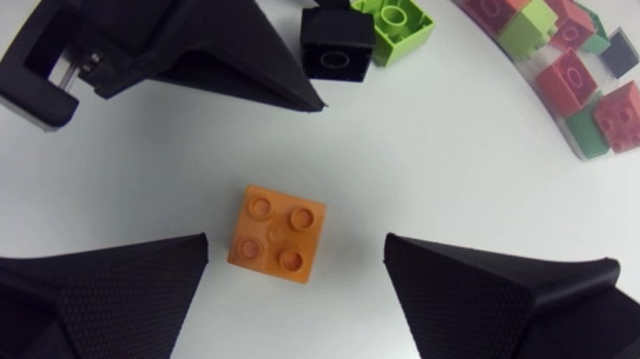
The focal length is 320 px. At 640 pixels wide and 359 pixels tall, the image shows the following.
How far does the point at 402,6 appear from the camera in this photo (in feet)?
0.463

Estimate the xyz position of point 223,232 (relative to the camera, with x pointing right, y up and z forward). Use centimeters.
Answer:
(-4.2, -2.3, 13.1)

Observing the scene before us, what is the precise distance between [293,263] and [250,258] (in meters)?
0.016

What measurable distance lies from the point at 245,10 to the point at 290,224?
0.075 m

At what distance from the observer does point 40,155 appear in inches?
5.12

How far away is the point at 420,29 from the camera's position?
132 mm

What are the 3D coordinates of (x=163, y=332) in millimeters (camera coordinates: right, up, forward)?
(-42, -43, 72)

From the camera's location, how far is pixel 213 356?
119 mm

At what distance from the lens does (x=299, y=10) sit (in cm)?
15.7

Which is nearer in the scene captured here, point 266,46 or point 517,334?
point 517,334

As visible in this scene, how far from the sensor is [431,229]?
0.137m

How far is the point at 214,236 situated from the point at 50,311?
0.098 metres

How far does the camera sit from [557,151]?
0.151 m

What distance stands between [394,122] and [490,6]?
9.6 cm

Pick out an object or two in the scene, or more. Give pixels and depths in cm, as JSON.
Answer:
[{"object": "orange square four-stud brick", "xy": [275, 234], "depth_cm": 11.4}]

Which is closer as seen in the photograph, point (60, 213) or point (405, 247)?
point (405, 247)

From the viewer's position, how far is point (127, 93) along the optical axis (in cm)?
14.1

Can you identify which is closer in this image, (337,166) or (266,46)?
(266,46)
